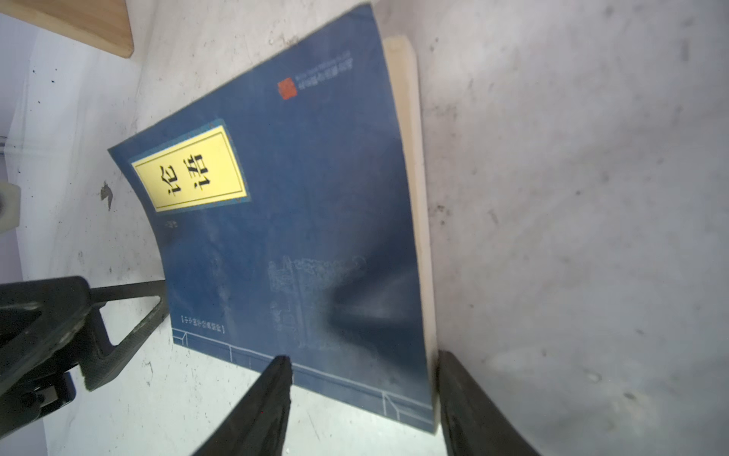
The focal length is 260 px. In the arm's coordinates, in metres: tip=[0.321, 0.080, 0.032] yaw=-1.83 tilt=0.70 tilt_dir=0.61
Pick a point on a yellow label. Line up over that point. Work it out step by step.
Yellow label: at (191, 174)
Where the gripper would land: (364, 361)
Offset right in the image ≈ -0.091 m
Offset up in the image ≈ 0.071 m
Image right, in the arm's axes = (cos(yaw), sin(yaw)) = (cos(-1.83), sin(-1.83)) = (-0.256, -0.967)
Image up, in the arm's axes = (-sin(yaw), cos(yaw)) = (0.967, -0.256)
Move = offset right · image right + offset up · image up = -0.091 · (-0.256, -0.967) + 0.071 · (0.967, -0.256) = (0.092, 0.070) m
New position = tip + move = (0.321, 0.080) + (0.092, 0.070) = (0.413, 0.150) m
Length of the move = √(0.092² + 0.070²) = 0.116 m
Already lined up (within 0.02 m)? 0.116 ≥ 0.02, so no
